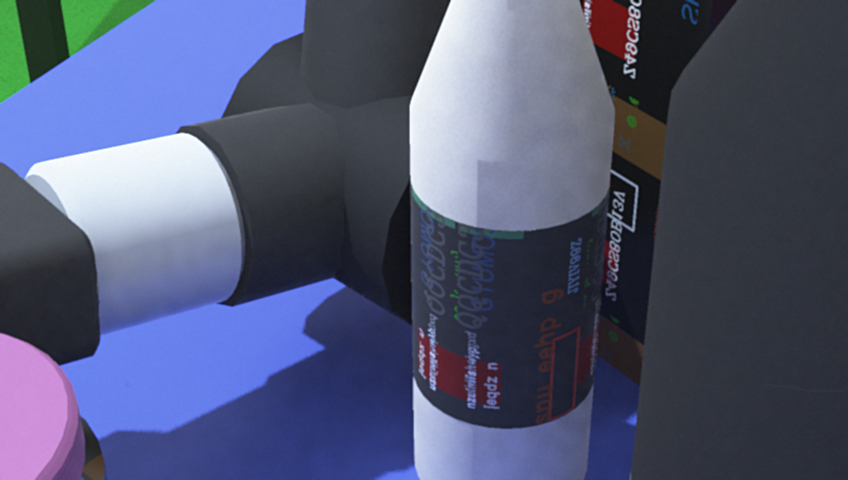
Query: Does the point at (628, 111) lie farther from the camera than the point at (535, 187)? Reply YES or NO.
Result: YES
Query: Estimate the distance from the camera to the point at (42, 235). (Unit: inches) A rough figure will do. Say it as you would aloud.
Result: Sixteen inches
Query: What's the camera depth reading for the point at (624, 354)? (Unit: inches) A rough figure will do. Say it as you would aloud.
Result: Twenty-one inches
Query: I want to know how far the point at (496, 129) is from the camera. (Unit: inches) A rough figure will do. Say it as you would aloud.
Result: Fifteen inches
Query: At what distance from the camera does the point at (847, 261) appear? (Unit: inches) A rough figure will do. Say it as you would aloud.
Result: Seven inches
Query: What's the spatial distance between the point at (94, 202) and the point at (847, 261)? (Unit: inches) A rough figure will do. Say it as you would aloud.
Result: Eleven inches
